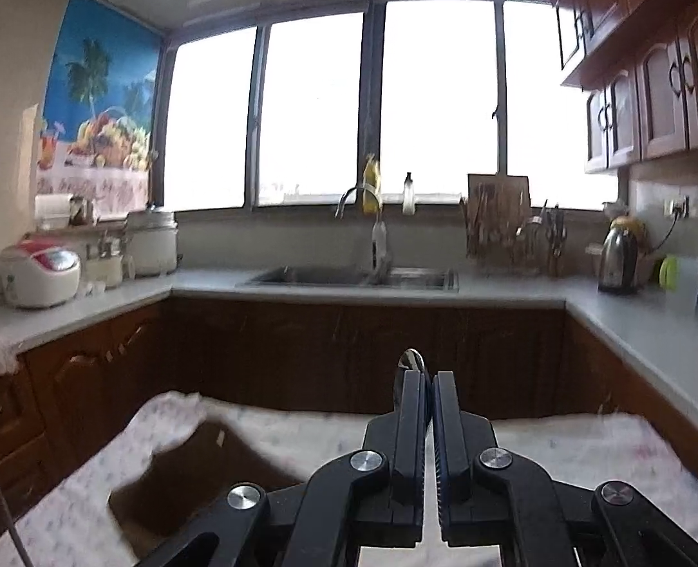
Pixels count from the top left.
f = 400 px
Tell me how far into the scene the spot at (143,107) sits, measured from the camera.
Answer:
2.00 meters.
the depth at the spot at (335,108)?
Answer:
1.94 meters.
Checking: how far is the spot at (103,141) from my camera right now?
Answer:
1.73 meters.
Who's farther from the camera here, the spot at (590,19) or the spot at (435,555)?
Answer:
The spot at (590,19).
Can you tell how much farther the camera is from the spot at (324,164) than from the spot at (147,535)?
Answer:
1.78 meters.
What distance separates the spot at (324,164) from the spot at (147,535)?
Answer:
1.95 meters.
Distance of the spot at (435,555) relative to the spot at (143,107)?
Answer:
2.52 meters.
